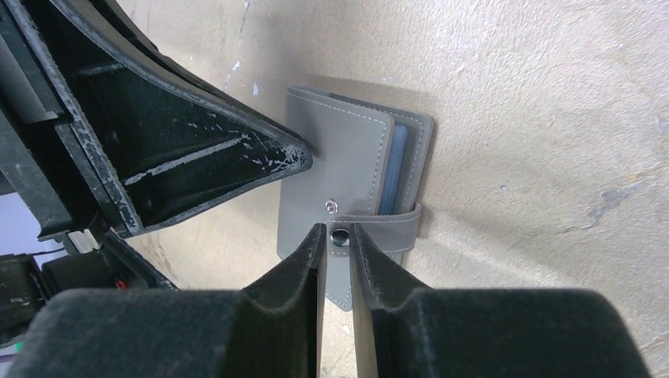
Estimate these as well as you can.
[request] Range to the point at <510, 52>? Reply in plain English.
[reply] Its depth is about 0.128m.
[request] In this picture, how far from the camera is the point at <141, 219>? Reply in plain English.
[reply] Approximately 0.133m.
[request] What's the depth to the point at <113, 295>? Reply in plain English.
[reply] About 0.034m from the camera.
